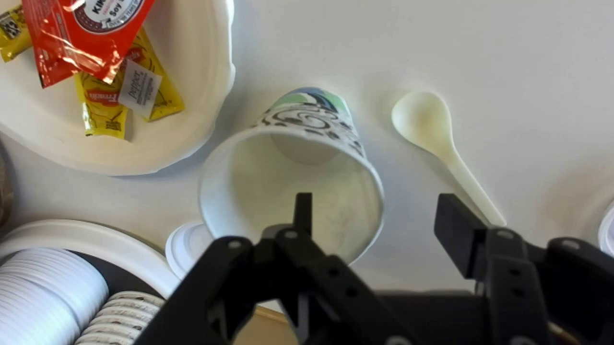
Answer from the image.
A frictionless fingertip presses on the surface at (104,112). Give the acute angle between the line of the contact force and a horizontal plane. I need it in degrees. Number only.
86
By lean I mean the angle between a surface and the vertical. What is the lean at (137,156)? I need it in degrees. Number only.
61
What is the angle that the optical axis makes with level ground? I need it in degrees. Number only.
59
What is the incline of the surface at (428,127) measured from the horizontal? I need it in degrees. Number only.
7
